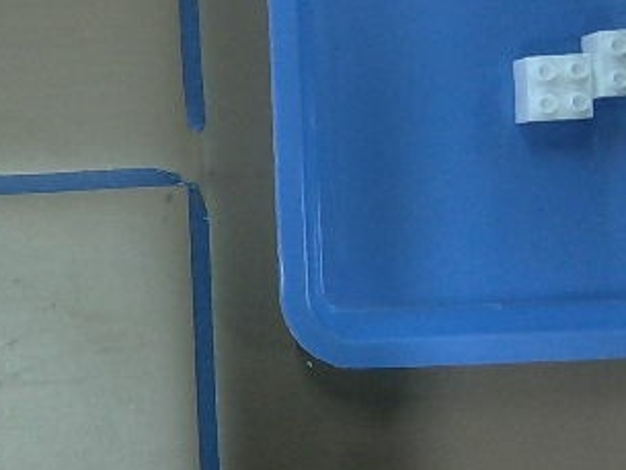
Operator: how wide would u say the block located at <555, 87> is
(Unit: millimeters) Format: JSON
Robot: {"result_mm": 36}
